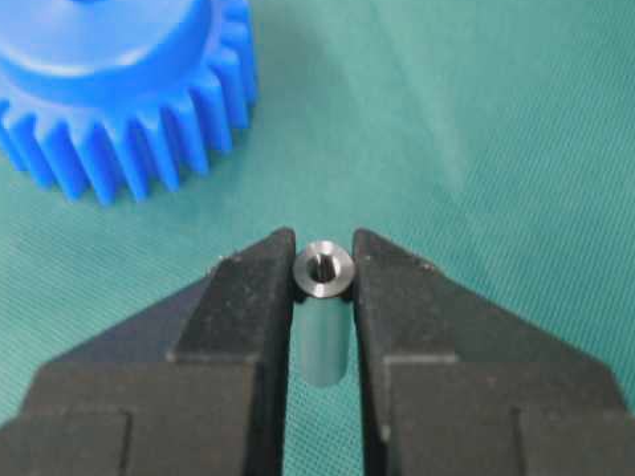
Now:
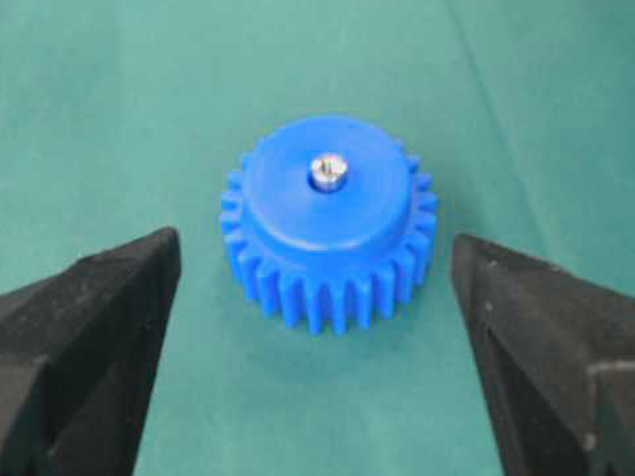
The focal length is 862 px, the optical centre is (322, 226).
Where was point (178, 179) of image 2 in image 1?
out of view
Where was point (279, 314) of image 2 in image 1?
[55, 184]
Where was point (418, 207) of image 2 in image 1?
[223, 15]
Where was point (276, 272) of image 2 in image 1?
[30, 118]
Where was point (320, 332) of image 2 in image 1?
[113, 202]
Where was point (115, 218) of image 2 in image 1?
out of view
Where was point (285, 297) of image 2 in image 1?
[48, 152]
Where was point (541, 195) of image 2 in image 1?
[401, 6]
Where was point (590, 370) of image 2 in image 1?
on the gripper
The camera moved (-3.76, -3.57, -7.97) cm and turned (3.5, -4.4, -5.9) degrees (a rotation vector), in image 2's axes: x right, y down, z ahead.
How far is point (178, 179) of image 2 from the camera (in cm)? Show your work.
In image 1: out of view, so can't triangulate
Estimated depth ≈ 36.1 cm
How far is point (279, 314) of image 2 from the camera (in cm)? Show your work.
In image 1: (55, 184)
Lens distortion: small
Corrected for the turn = (55, 184) rotated by (-3.5, 4.4, 5.9) degrees = (129, 214)
Parallax in x = 129 − 279 = -150 px
Pixels from centre = 129 − 322 = -193 px
Depth = (focal length × move right − pixels from centre × move ahead) / parallax = (862 × (-3.76) − (-193) × (-7.97)) / (-150) = (-3241.12 − 1538.21) / (-150) = -4779.33 / (-150) = 31.9 cm
